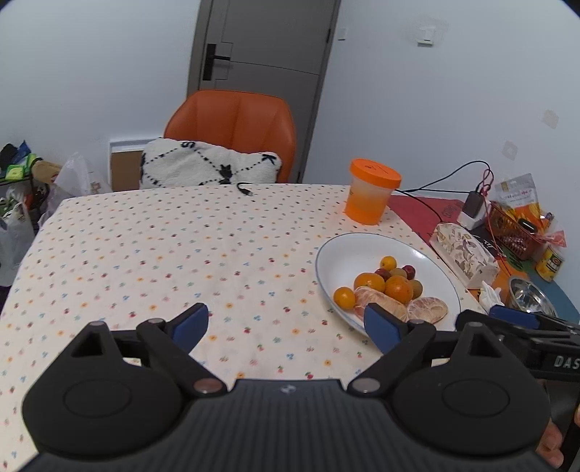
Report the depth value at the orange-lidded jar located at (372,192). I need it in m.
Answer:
0.473 meters
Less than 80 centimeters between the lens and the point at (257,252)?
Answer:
Yes
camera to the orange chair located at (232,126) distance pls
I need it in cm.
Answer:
91.4 centimeters
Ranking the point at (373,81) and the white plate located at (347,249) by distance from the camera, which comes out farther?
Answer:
The point at (373,81)
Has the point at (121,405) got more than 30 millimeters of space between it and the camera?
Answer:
Yes
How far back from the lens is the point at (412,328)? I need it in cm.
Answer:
9.6 centimeters
